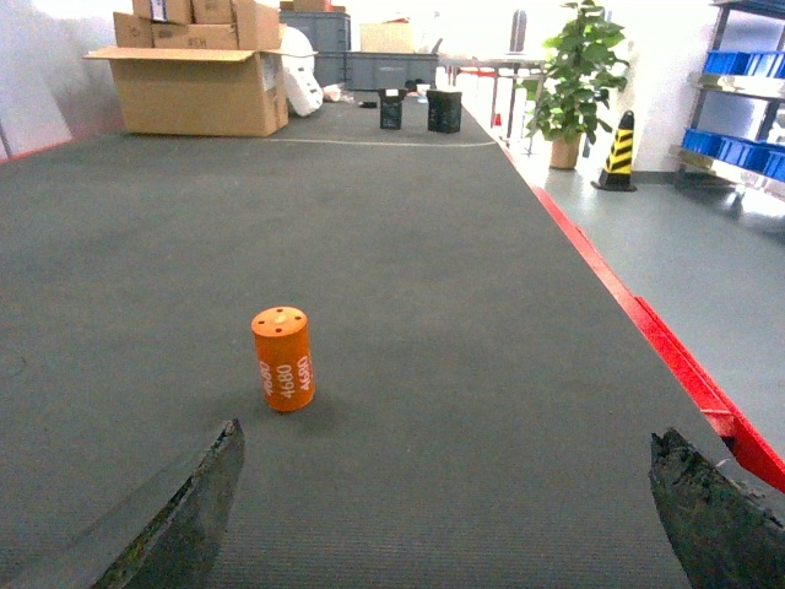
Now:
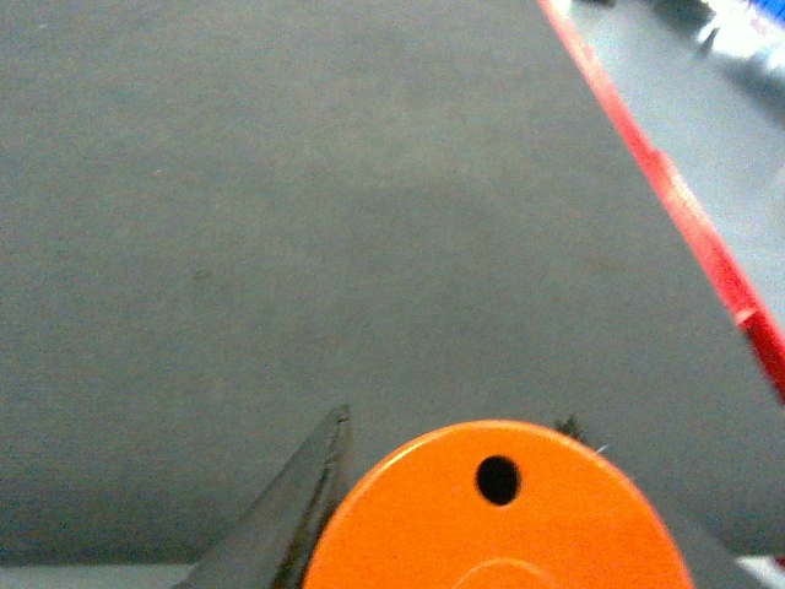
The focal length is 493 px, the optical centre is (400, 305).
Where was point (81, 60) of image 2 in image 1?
[190, 275]
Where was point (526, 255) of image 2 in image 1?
[515, 383]
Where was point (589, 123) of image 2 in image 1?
[576, 281]
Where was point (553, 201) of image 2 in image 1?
[542, 341]
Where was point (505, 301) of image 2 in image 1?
[495, 417]
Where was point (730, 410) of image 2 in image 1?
hidden
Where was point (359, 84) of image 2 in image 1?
[387, 271]
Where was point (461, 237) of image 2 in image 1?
[461, 372]
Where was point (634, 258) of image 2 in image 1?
[613, 379]
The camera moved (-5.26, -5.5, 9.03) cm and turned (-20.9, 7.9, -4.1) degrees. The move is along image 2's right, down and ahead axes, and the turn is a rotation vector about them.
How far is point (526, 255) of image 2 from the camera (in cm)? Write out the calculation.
Match in image 1: (515, 383)
Lens distortion: small
Without the rotation = (515, 383) rotated by (20.9, -7.9, 4.1) degrees = (446, 207)
Parallax in x = 446 - 526 = -80 px
Pixels from centre = 446 - 400 = 46 px
Depth = (focal length * move right - pixels from centre * move ahead) / parallax = (493 * (-5.26) - 46 * 9.03) / (-80) = (-2593.18 - 415.38) / (-80) = -3008.56 / (-80) = 37.6 cm
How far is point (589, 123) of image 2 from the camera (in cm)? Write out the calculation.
Match in image 1: (576, 281)
Lens distortion: small
Without the rotation = (576, 281) rotated by (20.9, -7.9, 4.1) degrees = (521, 105)
Parallax in x = 521 - 589 = -68 px
Pixels from centre = 521 - 400 = 121 px
Depth = (focal length * move right - pixels from centre * move ahead) / parallax = (493 * (-5.26) - 121 * 9.03) / (-68) = (-2593.18 - 1092.63) / (-68) = -3685.81 / (-68) = 54.2 cm
